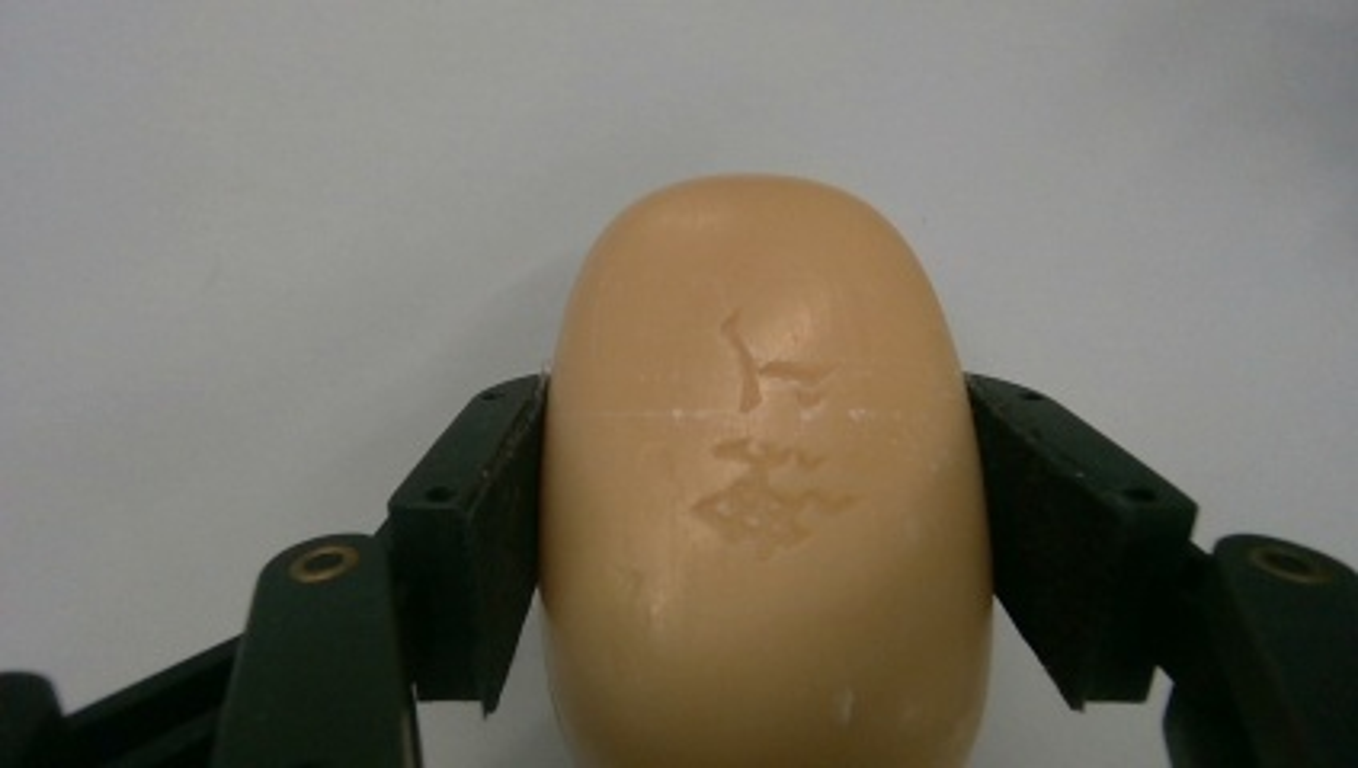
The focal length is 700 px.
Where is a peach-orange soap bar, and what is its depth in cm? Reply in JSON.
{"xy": [767, 552], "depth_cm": 6.7}
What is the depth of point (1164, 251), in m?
0.161
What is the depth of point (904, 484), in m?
0.071
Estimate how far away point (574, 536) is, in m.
0.073
